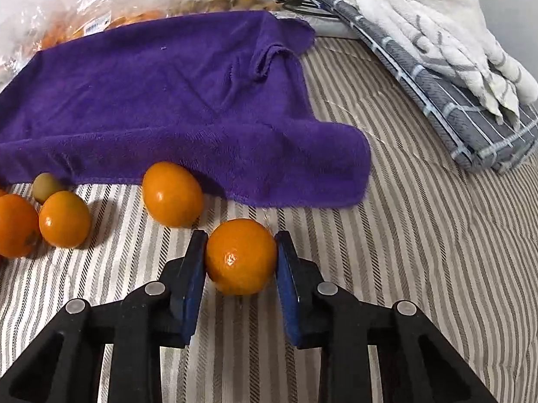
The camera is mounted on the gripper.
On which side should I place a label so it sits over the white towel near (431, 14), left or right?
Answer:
right
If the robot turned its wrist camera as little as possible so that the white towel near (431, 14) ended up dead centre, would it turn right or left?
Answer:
right
